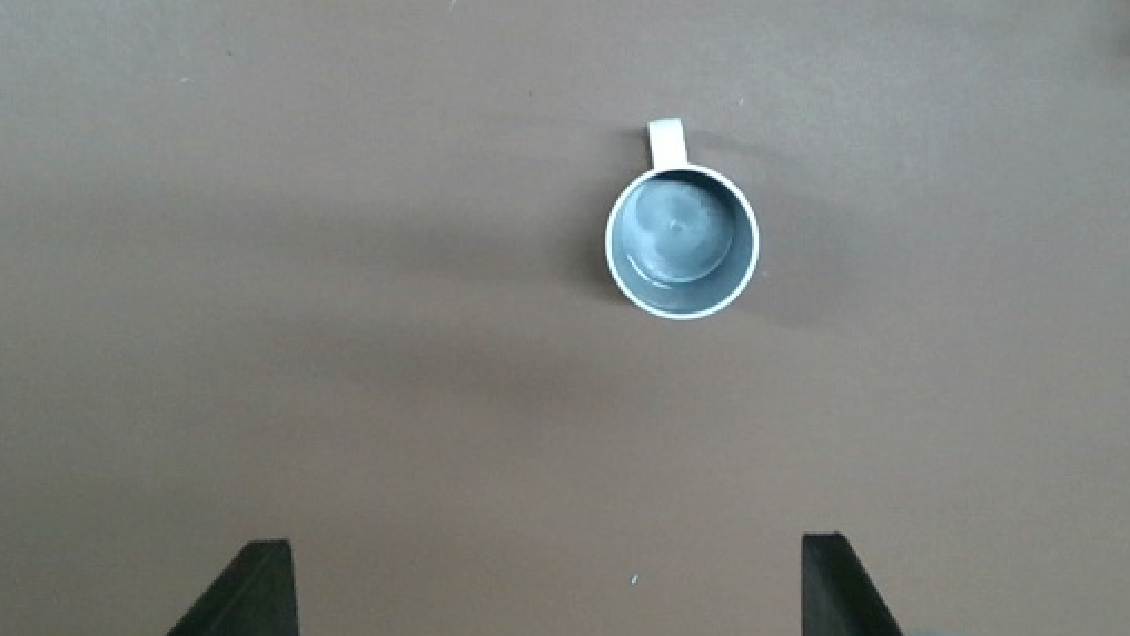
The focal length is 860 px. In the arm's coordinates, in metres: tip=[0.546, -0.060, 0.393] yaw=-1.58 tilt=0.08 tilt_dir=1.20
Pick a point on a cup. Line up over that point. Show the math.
Cup: at (684, 239)
Spot straight below the gripper: (629, 289)
Offset right in the picture ≈ 0.033 m
Offset up in the picture ≈ 0.023 m
Picture right, in the arm's axes = (cos(yaw), sin(yaw)) = (cos(-1.58), sin(-1.58)) = (-0.009, -1.000)
Picture up, in the arm's axes = (-sin(yaw), cos(yaw)) = (1.000, -0.009)
Move = offset right × picture right + offset up × picture up = 0.033 × (-0.009, -1.000) + 0.023 × (1.000, -0.009) = (0.023, -0.033) m
Target = tip + move = (0.546, -0.060) + (0.023, -0.033) = (0.569, -0.093) m
Distance to move = √(0.023² + (-0.033)²) = 0.040 m
Lined up before moving (within 0.02 m)? 0.040 ≥ 0.02, so no
